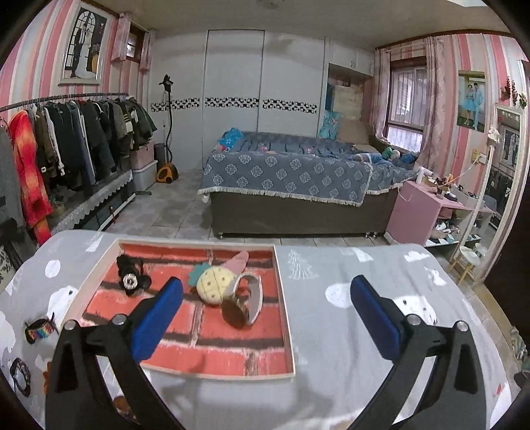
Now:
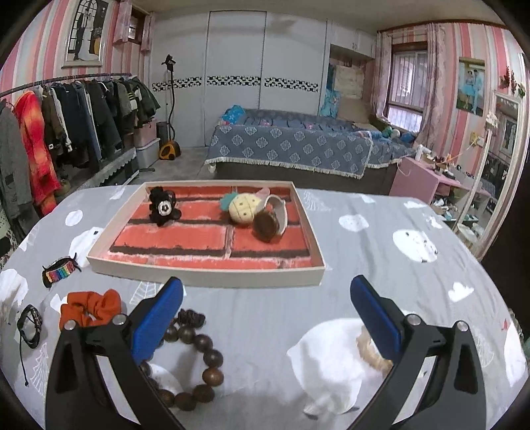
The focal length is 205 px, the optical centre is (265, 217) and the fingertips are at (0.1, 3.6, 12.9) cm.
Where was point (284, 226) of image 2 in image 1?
[257, 310]
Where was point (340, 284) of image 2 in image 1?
[315, 383]
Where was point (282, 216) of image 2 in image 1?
[256, 296]
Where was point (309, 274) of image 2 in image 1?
[274, 382]
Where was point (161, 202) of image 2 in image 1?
[126, 275]
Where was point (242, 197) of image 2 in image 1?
[211, 274]
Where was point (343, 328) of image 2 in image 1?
out of view
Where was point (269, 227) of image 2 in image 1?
[238, 318]
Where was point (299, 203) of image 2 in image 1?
[278, 276]
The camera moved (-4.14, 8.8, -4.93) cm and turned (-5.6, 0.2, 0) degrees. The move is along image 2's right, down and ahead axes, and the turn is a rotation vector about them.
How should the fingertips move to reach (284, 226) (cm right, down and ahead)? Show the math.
Same point in image 1: (257, 310)
Lens distortion: too large to triangulate
Estimated depth ~ 32.2 cm
Right of the camera = (x - centre x) * depth / focal length = (284 - 265) * 32.2 / 205 = 3.0 cm
Down from the camera = (y - centre y) * depth / focal length = (226 - 217) * 32.2 / 205 = 1.4 cm
From the fingertips = (right, down, depth) - fingertips = (3.0, 1.4, 32.2) - (0.1, 3.6, 12.9) = (2.9, -2.2, 19.3) cm
Between the fingers? no
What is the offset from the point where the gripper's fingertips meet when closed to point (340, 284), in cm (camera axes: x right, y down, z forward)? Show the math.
Same point in image 1: (315, 383)
Lens distortion: too large to triangulate
Estimated depth ~ 24.8 cm
Right of the camera ~ 9.9 cm
Down from the camera ~ 8.9 cm
From the fingertips = (right, down, depth) - fingertips = (9.9, 8.9, 24.8) - (0.1, 3.6, 12.9) = (9.8, 5.3, 11.9) cm
Between the fingers? no
